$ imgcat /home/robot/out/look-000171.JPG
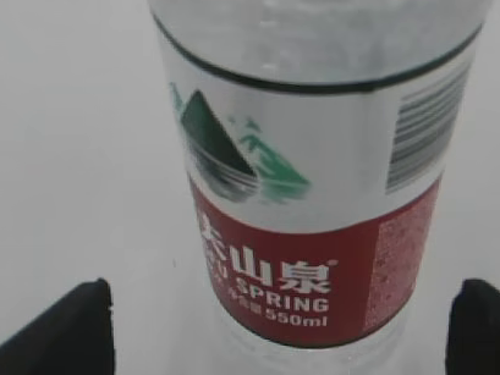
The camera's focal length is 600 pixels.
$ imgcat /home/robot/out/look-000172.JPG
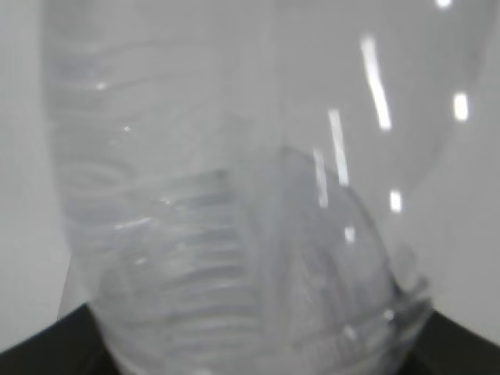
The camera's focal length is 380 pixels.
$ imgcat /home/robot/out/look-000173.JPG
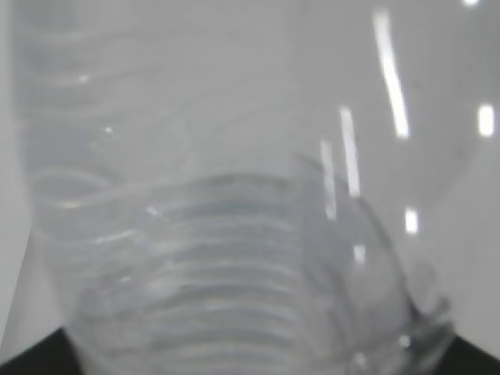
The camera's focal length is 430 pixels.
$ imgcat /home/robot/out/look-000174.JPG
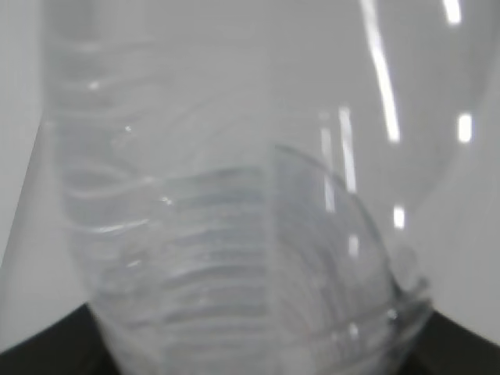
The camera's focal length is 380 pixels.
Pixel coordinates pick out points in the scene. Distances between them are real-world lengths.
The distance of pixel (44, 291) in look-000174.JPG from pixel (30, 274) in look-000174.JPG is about 3 cm.
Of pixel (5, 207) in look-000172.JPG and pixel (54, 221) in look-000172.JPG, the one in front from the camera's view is pixel (5, 207) in look-000172.JPG.
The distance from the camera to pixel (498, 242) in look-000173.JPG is 33 cm.
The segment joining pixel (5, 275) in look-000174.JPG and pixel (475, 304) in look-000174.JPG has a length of 47 cm.
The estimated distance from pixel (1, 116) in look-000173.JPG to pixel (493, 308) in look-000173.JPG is 48 cm.
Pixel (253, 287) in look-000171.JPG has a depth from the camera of 15 cm.
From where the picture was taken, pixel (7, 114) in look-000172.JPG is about 39 cm away.
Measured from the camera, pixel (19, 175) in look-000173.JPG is 48 cm away.
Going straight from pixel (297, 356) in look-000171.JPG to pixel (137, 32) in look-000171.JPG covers 21 cm.
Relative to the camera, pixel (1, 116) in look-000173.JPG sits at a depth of 45 cm.
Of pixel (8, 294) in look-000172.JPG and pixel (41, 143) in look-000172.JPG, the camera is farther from pixel (41, 143) in look-000172.JPG.
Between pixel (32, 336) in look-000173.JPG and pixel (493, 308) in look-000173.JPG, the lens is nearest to pixel (493, 308) in look-000173.JPG.
